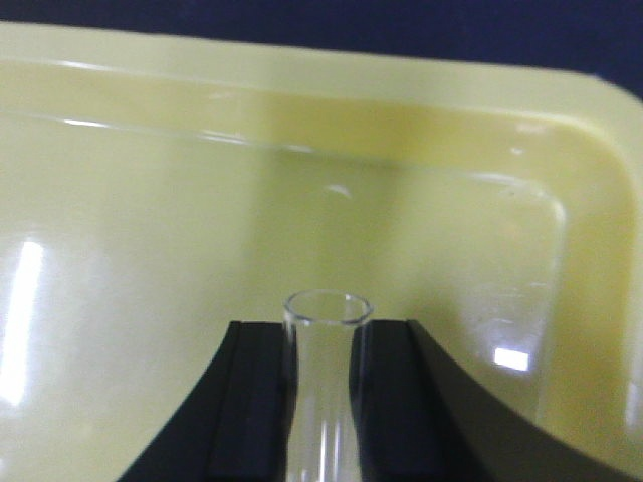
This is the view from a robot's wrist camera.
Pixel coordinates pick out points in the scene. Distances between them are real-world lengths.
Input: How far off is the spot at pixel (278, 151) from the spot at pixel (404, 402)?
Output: 11.2 cm.
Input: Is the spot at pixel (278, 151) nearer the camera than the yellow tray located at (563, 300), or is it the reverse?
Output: The yellow tray located at (563, 300).
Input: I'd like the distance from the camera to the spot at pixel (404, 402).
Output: 8.9 cm.
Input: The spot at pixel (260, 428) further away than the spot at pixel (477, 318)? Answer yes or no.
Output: No.
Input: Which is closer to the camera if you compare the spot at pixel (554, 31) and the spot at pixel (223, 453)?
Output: The spot at pixel (223, 453).
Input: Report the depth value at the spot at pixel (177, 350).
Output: 18.0 cm.
